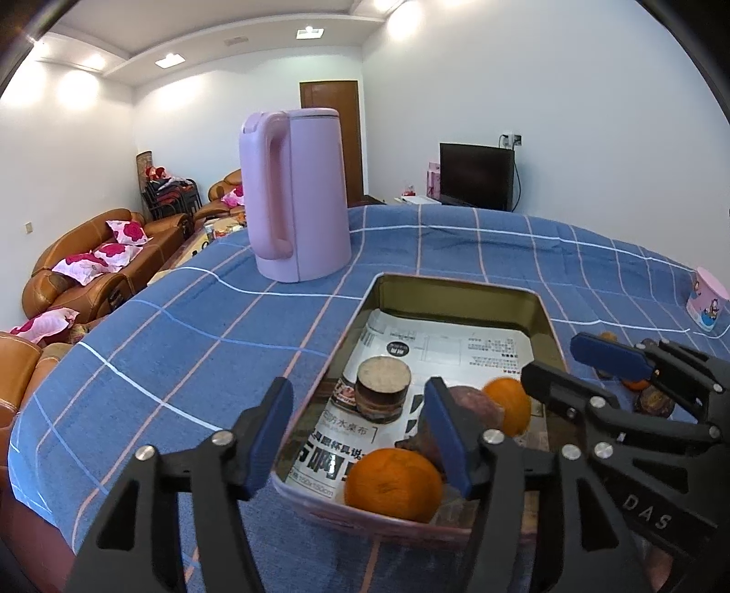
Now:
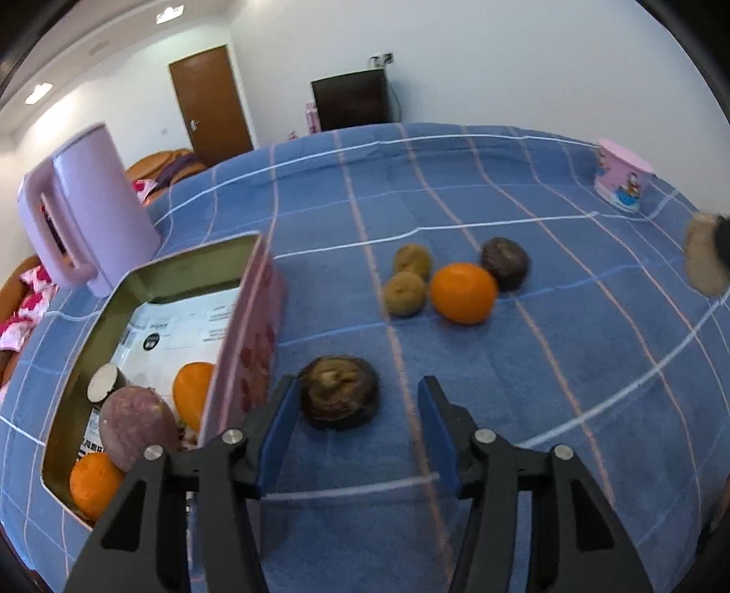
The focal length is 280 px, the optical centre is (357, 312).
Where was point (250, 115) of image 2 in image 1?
[367, 157]
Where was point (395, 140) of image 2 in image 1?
[570, 240]
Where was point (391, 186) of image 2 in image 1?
[567, 279]
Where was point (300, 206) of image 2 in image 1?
[504, 273]
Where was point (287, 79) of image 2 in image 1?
[412, 133]
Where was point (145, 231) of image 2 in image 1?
[345, 237]
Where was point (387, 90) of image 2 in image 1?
[513, 173]
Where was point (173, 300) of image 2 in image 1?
[412, 317]
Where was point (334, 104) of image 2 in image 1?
[459, 171]
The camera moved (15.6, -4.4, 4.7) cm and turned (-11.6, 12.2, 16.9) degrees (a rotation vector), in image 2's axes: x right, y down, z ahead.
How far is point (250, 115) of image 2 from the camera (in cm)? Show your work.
Same point in image 1: (367, 157)
Lens distortion: too large to triangulate
Depth by eye ≈ 310.6 cm
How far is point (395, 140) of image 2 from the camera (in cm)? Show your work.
Same point in image 1: (570, 240)
Lens distortion: too large to triangulate
Depth by eye ≈ 31.0 cm
